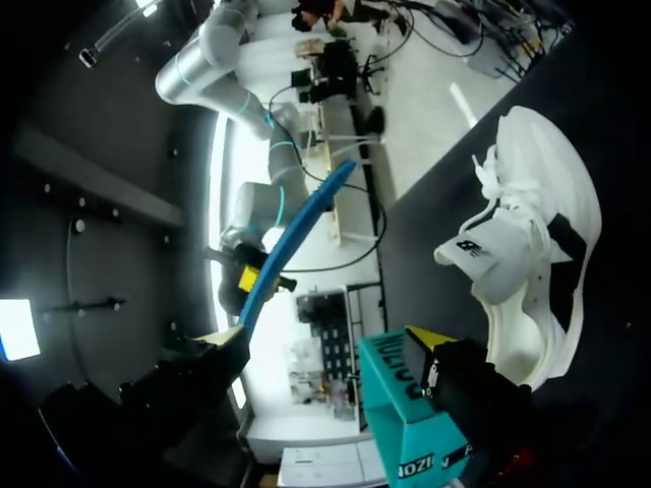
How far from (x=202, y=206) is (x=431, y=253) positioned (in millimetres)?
3247

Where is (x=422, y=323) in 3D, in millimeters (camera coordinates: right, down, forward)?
(248, 191, 491)

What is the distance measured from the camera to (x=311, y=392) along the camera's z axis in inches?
114.31

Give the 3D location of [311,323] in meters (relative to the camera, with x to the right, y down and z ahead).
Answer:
(-0.187, 0.970, 2.687)

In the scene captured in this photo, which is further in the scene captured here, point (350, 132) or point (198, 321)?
point (350, 132)

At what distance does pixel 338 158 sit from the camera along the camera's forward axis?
3.275 metres

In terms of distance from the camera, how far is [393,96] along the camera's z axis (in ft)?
6.119

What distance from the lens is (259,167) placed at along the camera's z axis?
3.168 meters

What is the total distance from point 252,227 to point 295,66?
4.864 m

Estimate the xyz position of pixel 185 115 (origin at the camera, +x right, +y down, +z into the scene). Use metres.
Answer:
(-2.637, -2.520, 2.795)

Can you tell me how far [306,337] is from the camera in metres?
2.949

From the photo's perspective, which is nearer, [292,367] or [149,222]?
[149,222]

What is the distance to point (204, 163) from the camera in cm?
288.5

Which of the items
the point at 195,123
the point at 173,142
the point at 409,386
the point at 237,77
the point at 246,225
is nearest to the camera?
the point at 409,386

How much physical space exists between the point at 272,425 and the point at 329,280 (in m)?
2.733

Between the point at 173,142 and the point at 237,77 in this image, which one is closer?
the point at 173,142

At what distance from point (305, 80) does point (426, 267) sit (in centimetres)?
440.2

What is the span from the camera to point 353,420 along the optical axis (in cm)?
266.2

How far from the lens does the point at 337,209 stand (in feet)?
8.583

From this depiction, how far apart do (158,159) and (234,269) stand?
3.403 m

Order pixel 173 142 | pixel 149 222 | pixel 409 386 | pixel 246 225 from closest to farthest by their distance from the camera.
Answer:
pixel 409 386
pixel 246 225
pixel 149 222
pixel 173 142

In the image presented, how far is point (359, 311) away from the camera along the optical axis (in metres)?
2.998

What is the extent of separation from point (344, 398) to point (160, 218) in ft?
11.922
